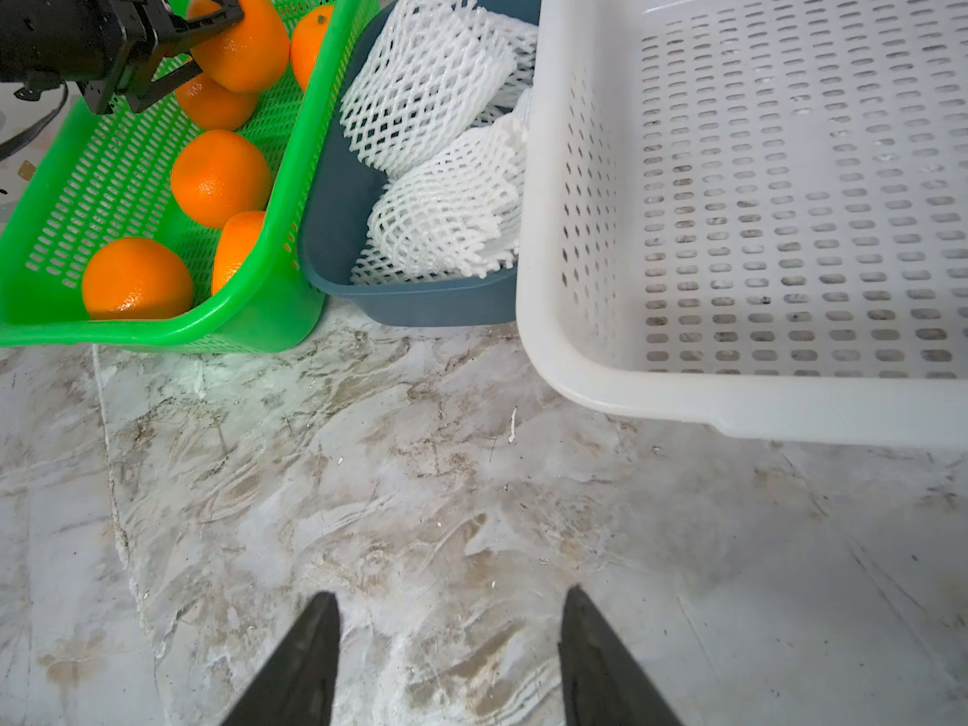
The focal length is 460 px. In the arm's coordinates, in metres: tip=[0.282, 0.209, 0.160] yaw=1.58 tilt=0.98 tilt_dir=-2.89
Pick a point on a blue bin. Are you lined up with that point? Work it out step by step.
Blue bin: pixel (470, 301)
Where the gripper would land if it went straight down: (556, 613)
Offset right in the image: about -0.026 m
Offset up in the image: about 0.139 m
Image right, in the arm's axes = (cos(yaw), sin(yaw)) = (cos(1.58), sin(1.58)) = (-0.009, 1.000)
Image up, in the arm's axes = (-sin(yaw), cos(yaw)) = (-1.000, -0.009)
Move = offset right * image right + offset up * image up = -0.026 * (-0.009, 1.000) + 0.139 * (-1.000, -0.009) = (-0.139, -0.027) m
Goal = tip + move = (0.282, 0.209) + (-0.139, -0.027) = (0.143, 0.182) m
Length of the move = sqrt((-0.139)^2 + (-0.027)^2) = 0.142 m
Lined up (within 0.02 m)? 0.142 >= 0.02, so no
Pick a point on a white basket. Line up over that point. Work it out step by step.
White basket: pixel (819, 160)
Where the gripper would land if it went straight down: (556, 613)
Offset right in the image: about 0.166 m
Offset up in the image: about 0.205 m
Image right, in the arm's axes = (cos(yaw), sin(yaw)) = (cos(1.58), sin(1.58)) = (-0.009, 1.000)
Image up, in the arm's axes = (-sin(yaw), cos(yaw)) = (-1.000, -0.009)
Move = offset right * image right + offset up * image up = 0.166 * (-0.009, 1.000) + 0.205 * (-1.000, -0.009) = (-0.206, 0.164) m
Goal = tip + move = (0.282, 0.209) + (-0.206, 0.164) = (0.076, 0.373) m
Length of the move = sqrt((-0.206)^2 + 0.164^2) = 0.263 m
Lined up before the move (within 0.02 m)? 0.263 >= 0.02, so no
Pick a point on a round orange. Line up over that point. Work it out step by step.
Round orange: pixel (134, 279)
Where the gripper would land if it went straight down: (556, 613)
Offset right in the image: about -0.275 m
Offset up in the image: about 0.200 m
Image right, in the arm's axes = (cos(yaw), sin(yaw)) = (cos(1.58), sin(1.58)) = (-0.009, 1.000)
Image up, in the arm's axes = (-sin(yaw), cos(yaw)) = (-1.000, -0.009)
Move = offset right * image right + offset up * image up = -0.275 * (-0.009, 1.000) + 0.200 * (-1.000, -0.009) = (-0.198, -0.277) m
Goal = tip + move = (0.282, 0.209) + (-0.198, -0.277) = (0.084, -0.068) m
Length of the move = sqrt((-0.198)^2 + (-0.277)^2) = 0.340 m
Lined up before the move (within 0.02 m)? 0.340 >= 0.02, so no
